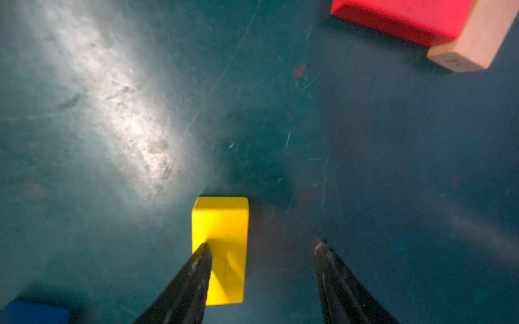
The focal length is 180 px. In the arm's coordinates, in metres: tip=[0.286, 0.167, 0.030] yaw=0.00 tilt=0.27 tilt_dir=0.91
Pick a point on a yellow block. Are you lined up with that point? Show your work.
Yellow block: pixel (220, 224)
Going straight down, the gripper lands at: (259, 234)
Error right in the picture ≈ -0.023 m
Error up in the picture ≈ 0.018 m
Picture right, in the arm's axes = (cos(yaw), sin(yaw)) = (cos(0.00), sin(0.00)) = (1.000, 0.000)
Picture up, in the arm's axes = (-sin(yaw), cos(yaw)) = (0.000, 1.000)
Move = error right × picture right + error up × picture up = -0.023 × (1.000, 0.000) + 0.018 × (0.000, 1.000) = (-0.023, 0.018) m
Target = tip + move = (0.286, 0.167) + (-0.023, 0.018) = (0.263, 0.185) m
Length of the move = √((-0.023)² + 0.018²) = 0.029 m
Lined up (within 0.02 m)? 0.029 ≥ 0.02, so no
